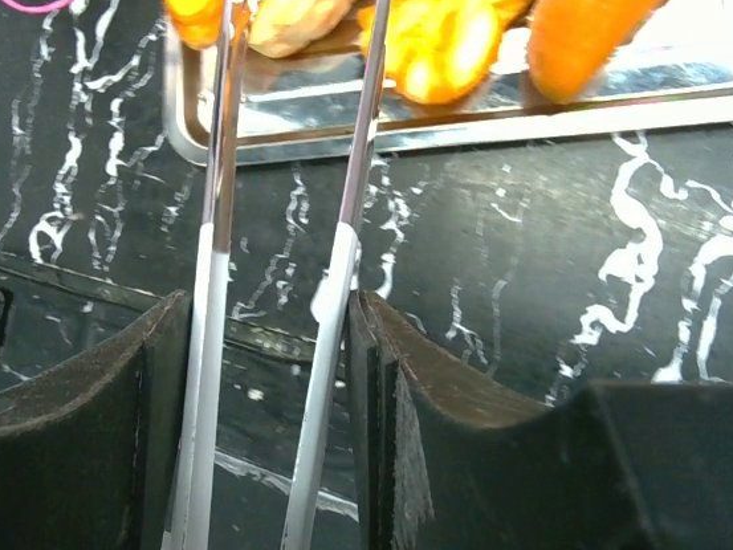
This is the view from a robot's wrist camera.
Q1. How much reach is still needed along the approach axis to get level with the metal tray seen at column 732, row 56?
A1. 16.1 centimetres more.

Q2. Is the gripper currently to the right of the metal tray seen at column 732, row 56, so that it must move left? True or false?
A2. False

